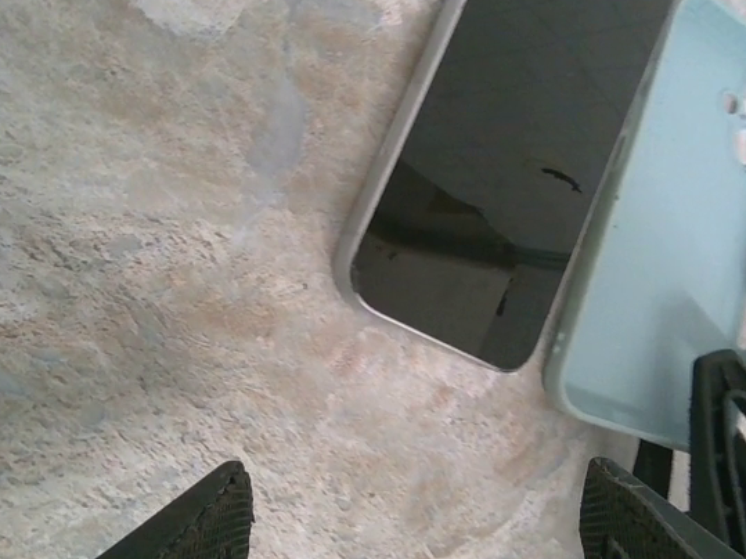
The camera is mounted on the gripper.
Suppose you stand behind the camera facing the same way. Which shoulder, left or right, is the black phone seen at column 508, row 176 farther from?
left

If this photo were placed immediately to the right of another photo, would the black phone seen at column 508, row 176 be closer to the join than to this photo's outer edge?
no

